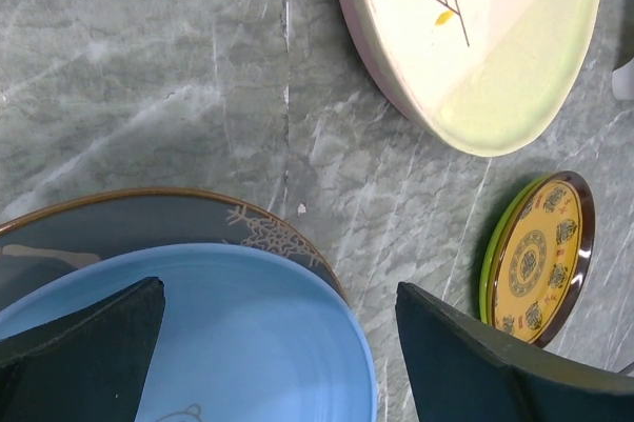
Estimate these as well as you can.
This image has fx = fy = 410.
To centre the dark gold-rimmed plate at pixel (543, 248) by extending the frame, which side should I extend, right or left?
right

Sweeping sideways from the photo's centre, which direction gets you to the edge without ever passing the dark grey plate at pixel (61, 238), right or left?
right

